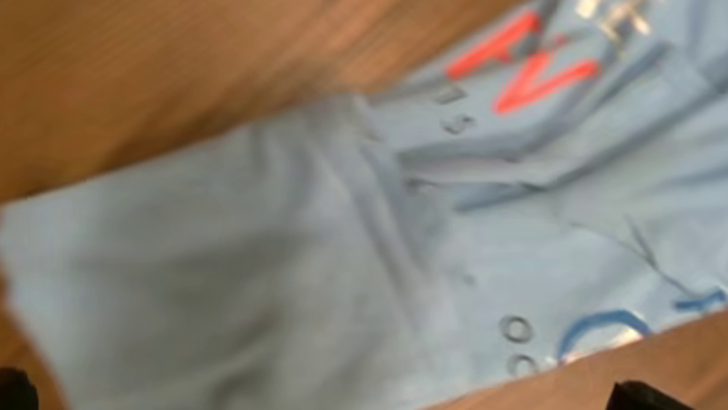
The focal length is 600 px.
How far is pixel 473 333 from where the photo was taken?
1.036ft

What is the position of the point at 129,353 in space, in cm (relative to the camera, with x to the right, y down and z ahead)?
(-11.8, 7.5, 29.5)

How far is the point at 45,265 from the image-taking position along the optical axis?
280 millimetres

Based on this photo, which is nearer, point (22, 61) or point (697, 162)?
point (22, 61)

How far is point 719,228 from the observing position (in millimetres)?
318

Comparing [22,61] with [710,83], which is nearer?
[22,61]

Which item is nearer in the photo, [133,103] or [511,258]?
[133,103]

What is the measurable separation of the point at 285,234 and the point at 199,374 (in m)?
0.086

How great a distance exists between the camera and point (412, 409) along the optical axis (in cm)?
31.3

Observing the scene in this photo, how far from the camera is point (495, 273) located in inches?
12.36

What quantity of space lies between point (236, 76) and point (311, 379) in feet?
0.513

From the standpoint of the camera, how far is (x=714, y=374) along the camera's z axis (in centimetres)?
35.1

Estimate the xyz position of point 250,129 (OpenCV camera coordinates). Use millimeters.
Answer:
(-54, -36, 278)

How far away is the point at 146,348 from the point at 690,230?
28.3 centimetres

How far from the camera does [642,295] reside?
32.2 centimetres

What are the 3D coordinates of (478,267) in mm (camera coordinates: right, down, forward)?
(58, 32, 310)

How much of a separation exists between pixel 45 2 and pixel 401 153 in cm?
18.9

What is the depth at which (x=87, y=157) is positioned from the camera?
0.949 feet

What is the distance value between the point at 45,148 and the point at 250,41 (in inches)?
4.55

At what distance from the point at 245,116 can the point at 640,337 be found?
0.812 ft

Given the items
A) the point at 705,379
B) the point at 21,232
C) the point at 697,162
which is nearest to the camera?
the point at 21,232

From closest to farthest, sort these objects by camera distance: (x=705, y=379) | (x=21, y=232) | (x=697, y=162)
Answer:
1. (x=21, y=232)
2. (x=697, y=162)
3. (x=705, y=379)

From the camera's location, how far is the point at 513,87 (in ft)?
0.972
